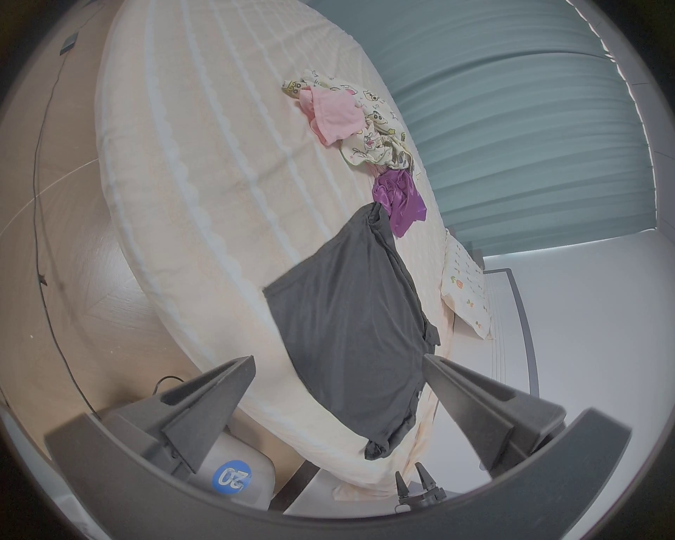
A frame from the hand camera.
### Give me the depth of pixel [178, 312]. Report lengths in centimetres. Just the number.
13.4

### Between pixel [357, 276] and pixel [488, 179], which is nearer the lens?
pixel [357, 276]

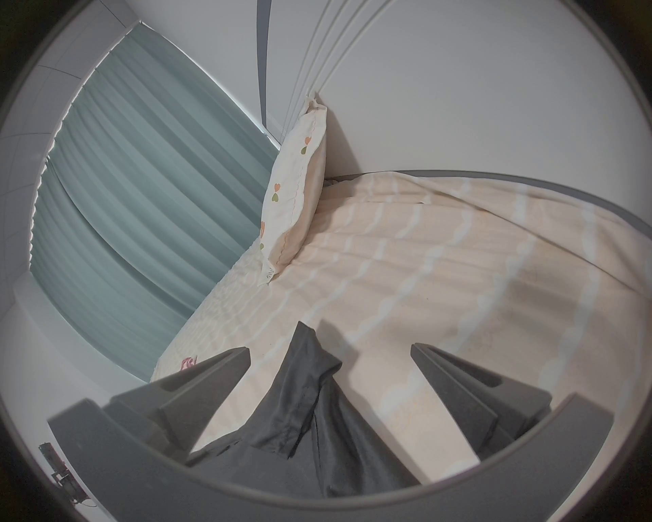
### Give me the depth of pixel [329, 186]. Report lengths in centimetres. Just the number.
57.3

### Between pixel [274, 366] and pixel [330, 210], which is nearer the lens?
pixel [274, 366]

